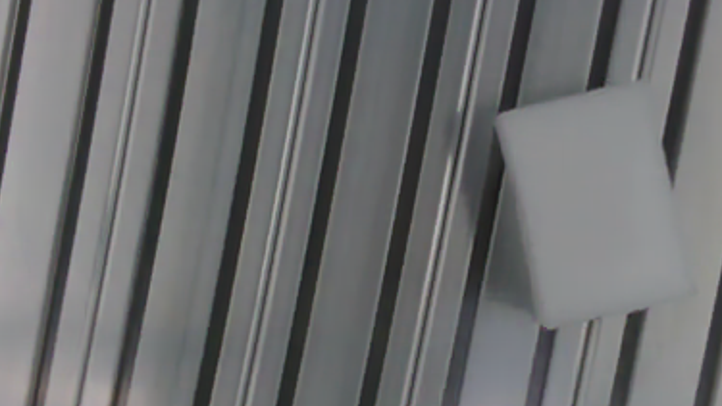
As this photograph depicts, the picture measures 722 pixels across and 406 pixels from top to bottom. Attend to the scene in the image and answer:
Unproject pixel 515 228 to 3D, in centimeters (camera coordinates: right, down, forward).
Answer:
(7.5, 1.2, 41.8)

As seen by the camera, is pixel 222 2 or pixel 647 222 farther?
pixel 222 2

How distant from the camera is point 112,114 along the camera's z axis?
43.9cm

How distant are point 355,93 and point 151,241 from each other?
12.4 centimetres

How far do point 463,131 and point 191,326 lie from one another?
16.4cm

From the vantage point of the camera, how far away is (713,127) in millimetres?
407

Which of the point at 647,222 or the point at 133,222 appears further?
the point at 133,222

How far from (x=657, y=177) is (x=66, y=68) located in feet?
0.95

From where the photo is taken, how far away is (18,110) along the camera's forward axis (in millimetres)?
444

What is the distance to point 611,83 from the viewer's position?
413mm

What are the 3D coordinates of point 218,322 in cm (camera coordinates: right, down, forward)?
(-7.0, 5.9, 43.5)

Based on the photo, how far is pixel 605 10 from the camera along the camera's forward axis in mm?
413

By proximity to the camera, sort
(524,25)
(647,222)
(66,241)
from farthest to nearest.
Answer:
(66,241), (524,25), (647,222)

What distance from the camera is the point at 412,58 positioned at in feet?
1.39

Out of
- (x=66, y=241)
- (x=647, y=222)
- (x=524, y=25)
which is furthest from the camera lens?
(x=66, y=241)

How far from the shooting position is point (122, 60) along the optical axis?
43.8cm

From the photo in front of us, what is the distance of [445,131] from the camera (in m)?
0.42

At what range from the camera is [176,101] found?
0.43 metres

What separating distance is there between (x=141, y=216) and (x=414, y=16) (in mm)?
166

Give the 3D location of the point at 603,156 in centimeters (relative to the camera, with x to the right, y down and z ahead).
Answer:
(11.1, -2.1, 39.2)

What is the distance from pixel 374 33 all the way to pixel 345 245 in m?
0.10

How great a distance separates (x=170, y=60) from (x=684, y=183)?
25.7cm

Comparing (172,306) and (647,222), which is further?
(172,306)
